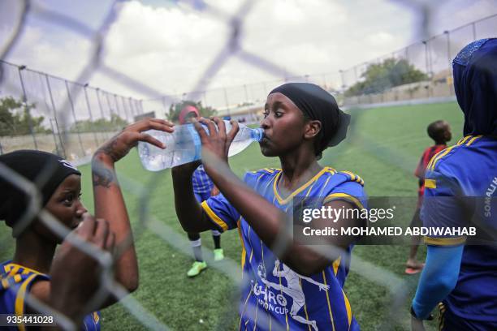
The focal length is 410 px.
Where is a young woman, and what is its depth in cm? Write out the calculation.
Pixel: (201, 195)
Edges: (190, 105), (205, 268)
Apparent span = sqrt((205 - 190)^2 + (268 - 105)^2) = 164 px
Actual span ≈ 143.1 cm
Depth = focal length * actual span / apparent span = 410 * 143.1 / 164 = 357.8 cm
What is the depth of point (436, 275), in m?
1.418
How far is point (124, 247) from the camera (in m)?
1.059
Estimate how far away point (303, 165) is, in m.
1.669
